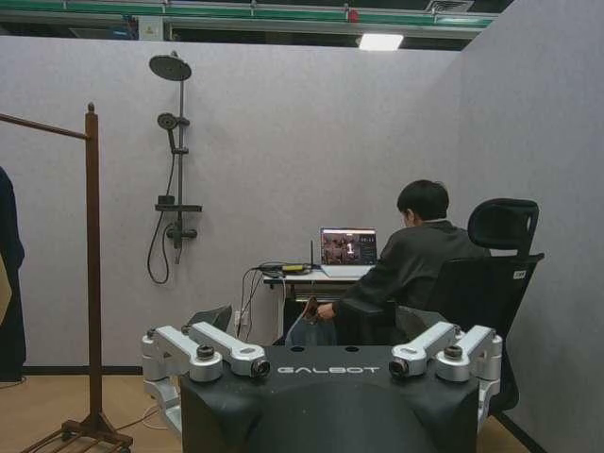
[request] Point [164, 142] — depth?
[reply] ~2.35 m
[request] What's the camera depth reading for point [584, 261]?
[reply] ~1.38 m
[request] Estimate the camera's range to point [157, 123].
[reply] ~2.34 m
